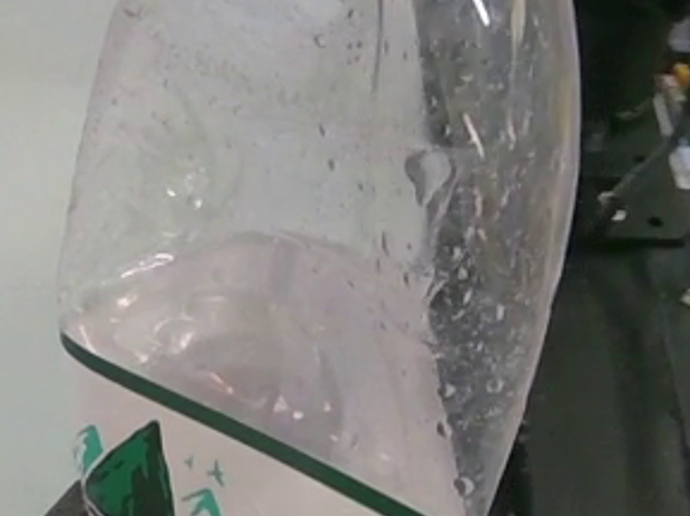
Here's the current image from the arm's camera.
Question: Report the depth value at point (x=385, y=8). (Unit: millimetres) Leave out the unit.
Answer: 101

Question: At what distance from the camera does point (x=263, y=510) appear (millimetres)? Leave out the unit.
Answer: 97

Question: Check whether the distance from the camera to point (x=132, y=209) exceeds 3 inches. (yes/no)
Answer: Yes

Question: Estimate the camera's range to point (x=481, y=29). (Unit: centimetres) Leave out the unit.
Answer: 10.1

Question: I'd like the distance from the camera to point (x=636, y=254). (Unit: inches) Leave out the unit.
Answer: 16.5

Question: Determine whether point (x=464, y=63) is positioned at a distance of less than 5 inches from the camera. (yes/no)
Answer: Yes

